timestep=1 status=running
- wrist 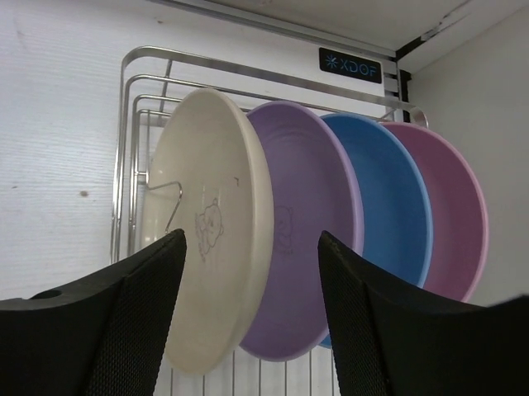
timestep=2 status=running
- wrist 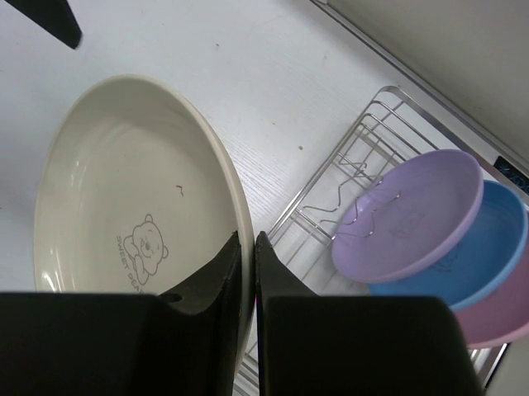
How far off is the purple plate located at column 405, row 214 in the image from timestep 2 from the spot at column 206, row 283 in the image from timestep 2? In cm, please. ~36.3cm
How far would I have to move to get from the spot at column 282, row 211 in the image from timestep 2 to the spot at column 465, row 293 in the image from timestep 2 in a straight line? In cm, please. ~24.8cm
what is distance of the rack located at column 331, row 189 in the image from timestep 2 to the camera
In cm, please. The depth is 49.0cm.
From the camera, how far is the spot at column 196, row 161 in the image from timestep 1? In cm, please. 24.4cm or so.
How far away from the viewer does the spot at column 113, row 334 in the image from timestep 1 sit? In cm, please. Approximately 8.0cm.
